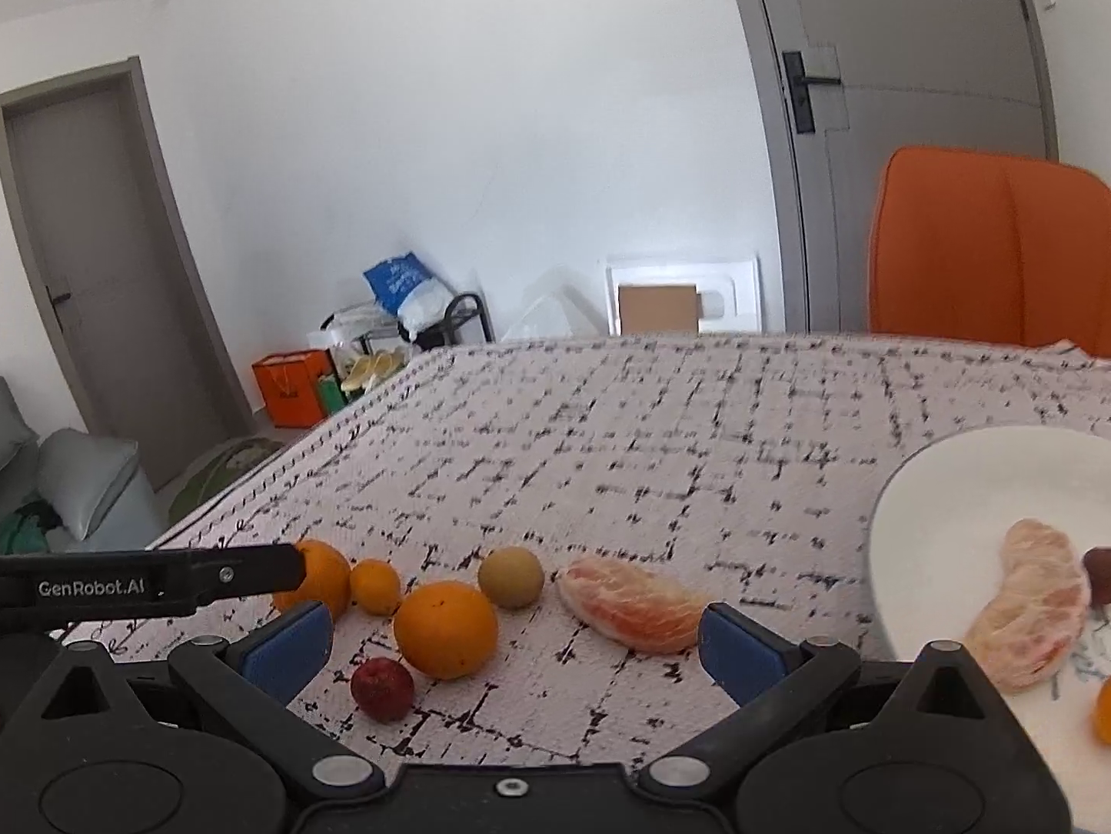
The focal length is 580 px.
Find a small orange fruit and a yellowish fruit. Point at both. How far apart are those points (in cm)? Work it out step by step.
Small orange fruit: at (447, 628), depth ≈ 19.8 cm
Yellowish fruit: at (510, 572), depth ≈ 23.0 cm
Offset in the image plane ≈ 2.7 cm
Depth offset = 23.0 - 19.8 = 3.2 cm
Straight-line distance = √(offset in the image plane² + depth offset²) = √(2.7² + 3.2²) = 4.2 cm
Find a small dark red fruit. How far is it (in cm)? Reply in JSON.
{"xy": [382, 687], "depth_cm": 19.3}
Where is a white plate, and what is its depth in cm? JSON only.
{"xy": [950, 503], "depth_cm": 18.4}
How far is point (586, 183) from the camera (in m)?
1.55
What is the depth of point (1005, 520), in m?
0.18
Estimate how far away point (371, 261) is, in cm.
205.7
